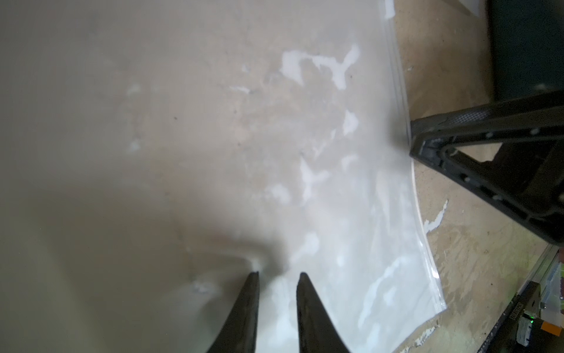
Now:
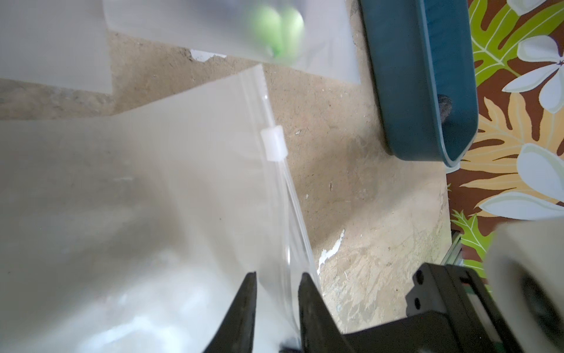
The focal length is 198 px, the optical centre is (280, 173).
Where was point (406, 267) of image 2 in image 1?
[503, 259]
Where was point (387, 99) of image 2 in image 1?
[511, 40]
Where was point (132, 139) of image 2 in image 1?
[252, 42]
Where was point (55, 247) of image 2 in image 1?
[178, 158]
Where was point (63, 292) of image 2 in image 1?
[186, 213]
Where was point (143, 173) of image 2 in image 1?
[262, 87]
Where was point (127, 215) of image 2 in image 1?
[246, 135]
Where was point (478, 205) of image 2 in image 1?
out of view
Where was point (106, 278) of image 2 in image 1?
[224, 205]
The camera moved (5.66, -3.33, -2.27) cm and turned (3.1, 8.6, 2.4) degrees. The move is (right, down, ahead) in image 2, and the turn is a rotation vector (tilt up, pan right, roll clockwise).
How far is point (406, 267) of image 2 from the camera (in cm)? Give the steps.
Match in image 1: (503, 259)
Lens distortion: small, but non-square pixels can throw off triangulation
Depth by eye ≈ 33.7 cm
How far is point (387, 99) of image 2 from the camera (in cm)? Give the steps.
Match in image 1: (511, 40)
Lens distortion: small, but non-square pixels can throw off triangulation
Depth by eye ≈ 27.2 cm
